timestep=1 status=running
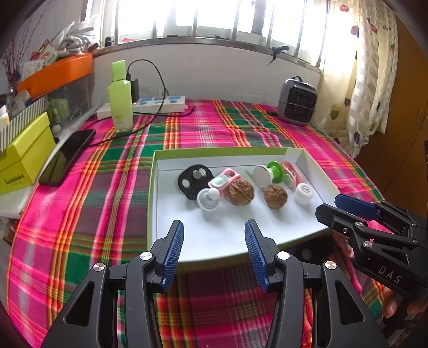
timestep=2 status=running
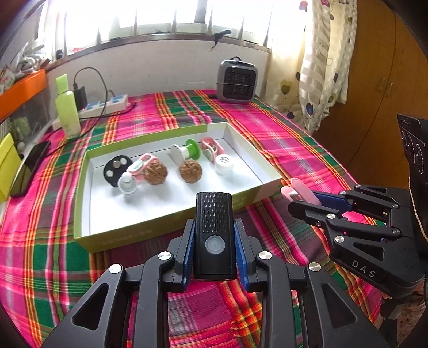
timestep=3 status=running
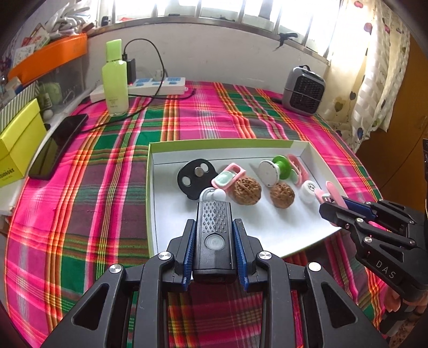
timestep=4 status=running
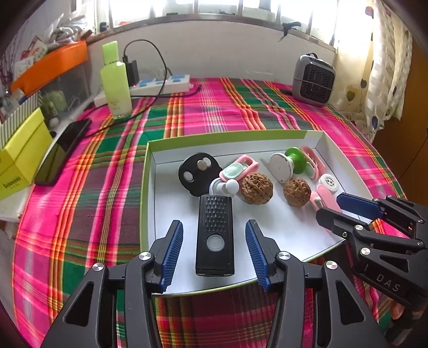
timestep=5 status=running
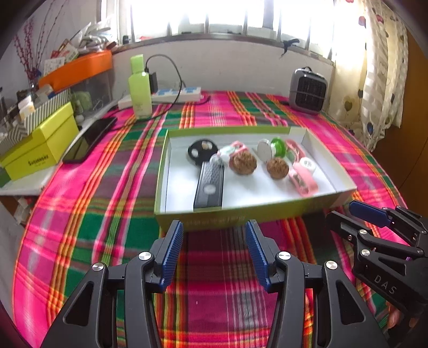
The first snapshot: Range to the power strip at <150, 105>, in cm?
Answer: 36.1 centimetres
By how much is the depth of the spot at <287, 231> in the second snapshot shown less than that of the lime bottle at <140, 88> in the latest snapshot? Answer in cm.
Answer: 11.5 centimetres
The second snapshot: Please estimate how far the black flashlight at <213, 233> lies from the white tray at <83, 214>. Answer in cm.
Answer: 15.1 centimetres
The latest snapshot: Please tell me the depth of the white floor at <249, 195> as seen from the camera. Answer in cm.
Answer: 19.0 centimetres
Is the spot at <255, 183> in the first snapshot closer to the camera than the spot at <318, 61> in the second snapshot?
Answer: yes
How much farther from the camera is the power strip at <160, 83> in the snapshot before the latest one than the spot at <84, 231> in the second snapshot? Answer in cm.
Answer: 19.1 centimetres
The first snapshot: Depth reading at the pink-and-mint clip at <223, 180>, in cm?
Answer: 19.4 centimetres
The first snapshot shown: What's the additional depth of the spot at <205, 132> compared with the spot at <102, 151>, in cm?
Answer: 6.7 centimetres
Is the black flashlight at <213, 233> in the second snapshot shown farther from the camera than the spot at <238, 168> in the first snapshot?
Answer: no
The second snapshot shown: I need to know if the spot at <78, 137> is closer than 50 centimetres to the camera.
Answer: yes
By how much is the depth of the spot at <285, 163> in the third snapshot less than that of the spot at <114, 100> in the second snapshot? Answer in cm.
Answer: 15.5 centimetres
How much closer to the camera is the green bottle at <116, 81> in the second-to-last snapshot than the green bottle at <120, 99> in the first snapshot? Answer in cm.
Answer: 4.6 centimetres
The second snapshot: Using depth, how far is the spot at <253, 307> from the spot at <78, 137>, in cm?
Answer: 44.0 centimetres
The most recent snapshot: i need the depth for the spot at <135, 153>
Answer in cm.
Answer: 24.7 centimetres
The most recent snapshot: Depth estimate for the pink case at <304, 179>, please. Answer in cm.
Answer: 18.0 centimetres
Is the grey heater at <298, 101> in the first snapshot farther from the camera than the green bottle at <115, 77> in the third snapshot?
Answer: yes
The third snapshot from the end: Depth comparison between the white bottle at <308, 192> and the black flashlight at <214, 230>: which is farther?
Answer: the white bottle
